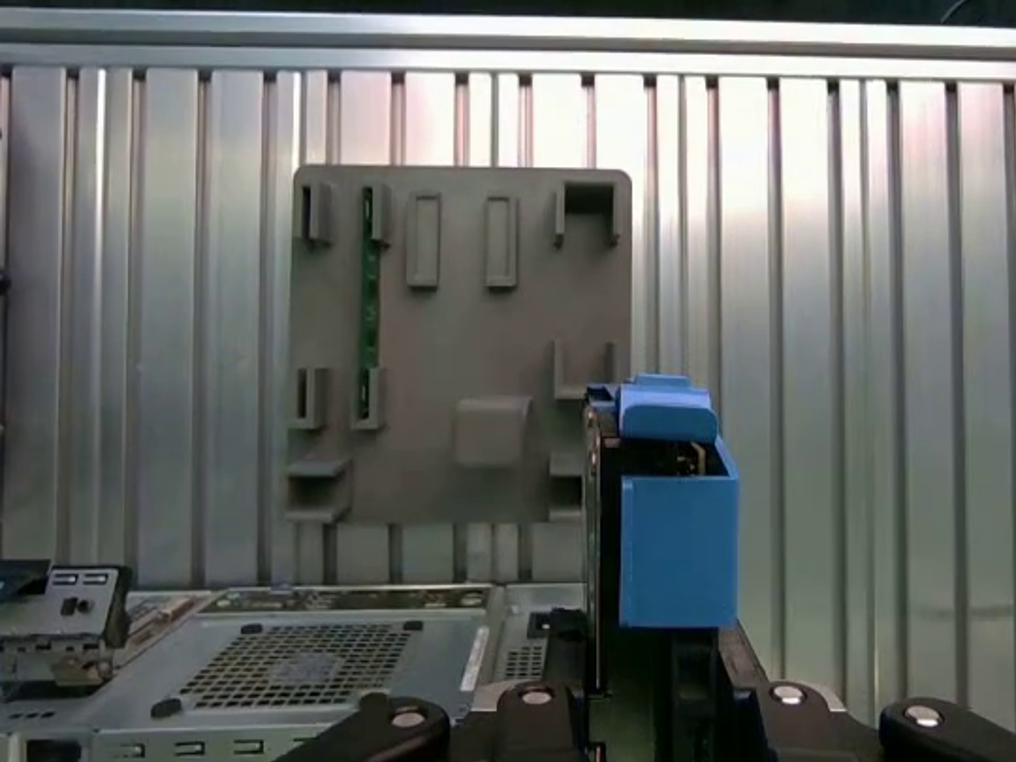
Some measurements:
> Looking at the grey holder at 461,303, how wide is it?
20.4 cm
